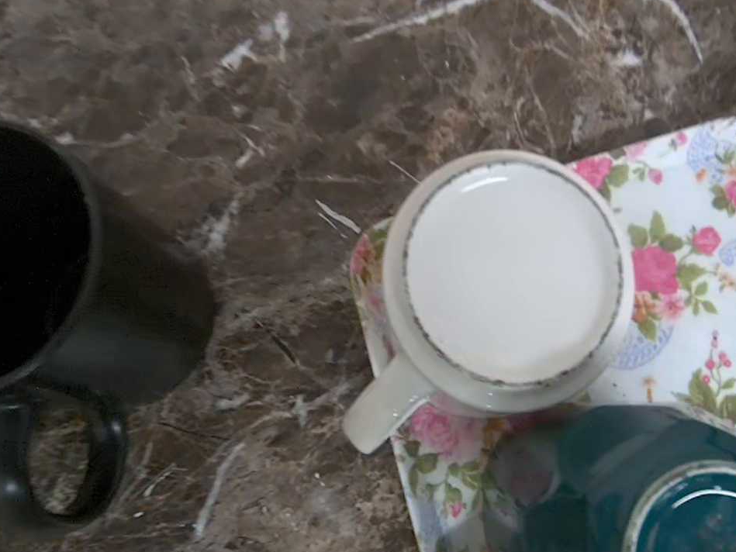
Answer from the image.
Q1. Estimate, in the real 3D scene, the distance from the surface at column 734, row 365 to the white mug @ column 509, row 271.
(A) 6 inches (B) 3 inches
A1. A

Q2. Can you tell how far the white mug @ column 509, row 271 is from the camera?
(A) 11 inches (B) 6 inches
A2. B

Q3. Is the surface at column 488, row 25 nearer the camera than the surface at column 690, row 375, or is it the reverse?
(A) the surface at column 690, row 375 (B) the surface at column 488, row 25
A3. A

